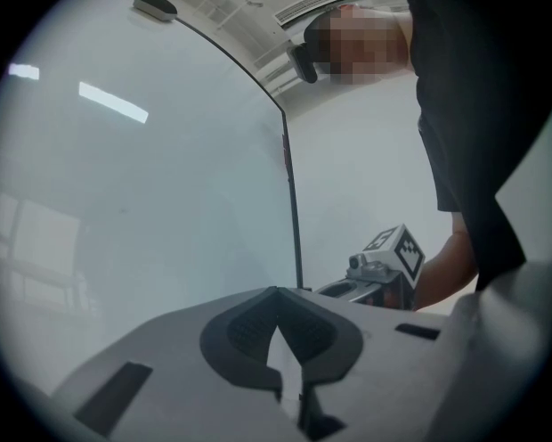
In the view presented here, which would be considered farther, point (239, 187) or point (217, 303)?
point (239, 187)

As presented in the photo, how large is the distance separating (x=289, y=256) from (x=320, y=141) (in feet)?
3.528

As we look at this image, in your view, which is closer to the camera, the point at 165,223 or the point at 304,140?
the point at 165,223

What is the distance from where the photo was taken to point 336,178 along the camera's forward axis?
0.830 meters

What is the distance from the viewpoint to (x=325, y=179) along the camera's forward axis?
2.858 ft

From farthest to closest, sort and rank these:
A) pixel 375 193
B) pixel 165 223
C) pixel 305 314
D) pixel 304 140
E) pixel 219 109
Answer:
pixel 304 140
pixel 375 193
pixel 219 109
pixel 165 223
pixel 305 314

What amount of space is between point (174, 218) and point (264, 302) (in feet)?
0.373

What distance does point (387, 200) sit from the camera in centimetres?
62.8

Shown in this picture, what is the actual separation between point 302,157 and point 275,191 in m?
0.918

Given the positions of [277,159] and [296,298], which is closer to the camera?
[296,298]

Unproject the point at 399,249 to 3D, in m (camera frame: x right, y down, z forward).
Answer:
(0.151, 0.034, 0.128)

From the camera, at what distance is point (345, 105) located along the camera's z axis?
36.35 inches

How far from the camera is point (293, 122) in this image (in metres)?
1.204

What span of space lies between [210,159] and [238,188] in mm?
56

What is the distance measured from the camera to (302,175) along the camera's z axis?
0.979 m

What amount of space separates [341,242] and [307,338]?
0.741 meters

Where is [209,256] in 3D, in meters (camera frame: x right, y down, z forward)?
(-0.073, 0.039, 0.137)

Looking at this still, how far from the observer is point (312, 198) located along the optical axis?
2.916ft

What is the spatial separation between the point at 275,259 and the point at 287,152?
0.281 m

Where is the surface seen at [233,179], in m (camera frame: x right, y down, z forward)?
(-0.062, -0.061, 0.188)

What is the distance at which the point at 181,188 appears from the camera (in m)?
0.125

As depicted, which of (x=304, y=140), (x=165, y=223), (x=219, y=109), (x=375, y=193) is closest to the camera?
(x=165, y=223)

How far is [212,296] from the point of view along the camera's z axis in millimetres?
128
